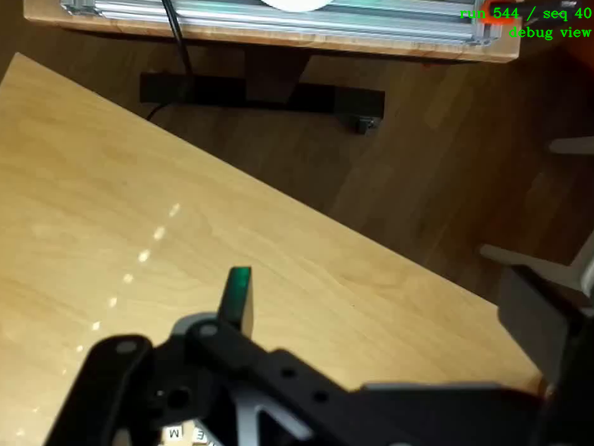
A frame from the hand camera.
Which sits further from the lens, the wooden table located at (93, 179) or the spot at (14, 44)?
I think the spot at (14, 44).
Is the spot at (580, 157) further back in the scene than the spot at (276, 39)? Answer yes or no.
yes
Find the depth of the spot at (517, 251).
It's about 58.6 inches away.
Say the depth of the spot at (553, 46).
Roughly 56.6 inches.
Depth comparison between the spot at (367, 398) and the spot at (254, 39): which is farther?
Probably the spot at (254, 39).
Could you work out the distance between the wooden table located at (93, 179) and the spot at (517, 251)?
They're about 52.5 inches apart.
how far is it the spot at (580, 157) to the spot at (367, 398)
About 65.6 inches, straight-line.
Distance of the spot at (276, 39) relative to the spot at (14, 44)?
I get 43.0 inches.
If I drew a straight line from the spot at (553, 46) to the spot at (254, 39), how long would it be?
It comes to 47.7 inches.
